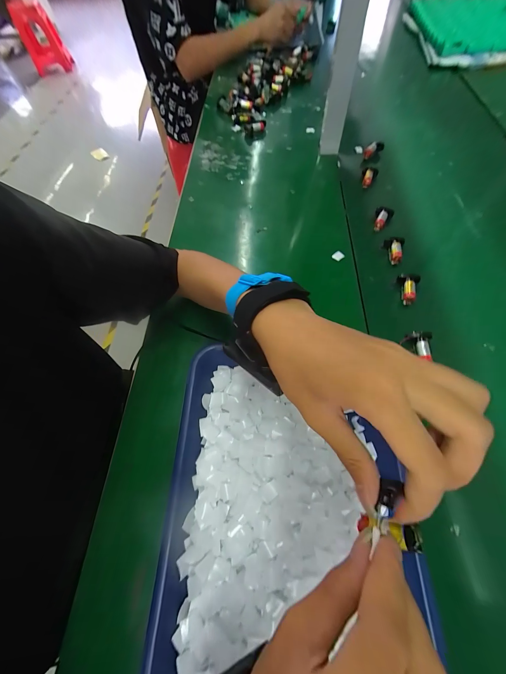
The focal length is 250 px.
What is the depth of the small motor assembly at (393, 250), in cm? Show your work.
Edges: (394, 237), (394, 266)
True size ≈ 5.2 cm
Size in pixels = 266 - 237 = 29 px
Distance from the camera = focal length × true size / size in pixels = 250 × 5.2 / 29 = 44.8 cm
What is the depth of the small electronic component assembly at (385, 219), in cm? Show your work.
Edges: (380, 206), (380, 231)
True size ≈ 4.8 cm
Size in pixels = 231 - 206 = 25 px
Distance from the camera = focal length × true size / size in pixels = 250 × 4.8 / 25 = 48.0 cm
